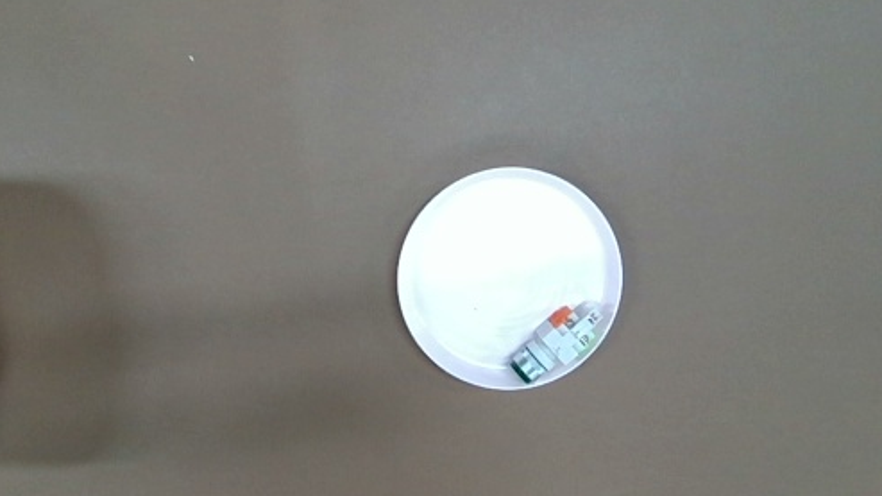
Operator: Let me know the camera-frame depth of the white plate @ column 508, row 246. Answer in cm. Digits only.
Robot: 57.9
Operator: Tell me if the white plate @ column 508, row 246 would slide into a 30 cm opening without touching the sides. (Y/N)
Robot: Y.
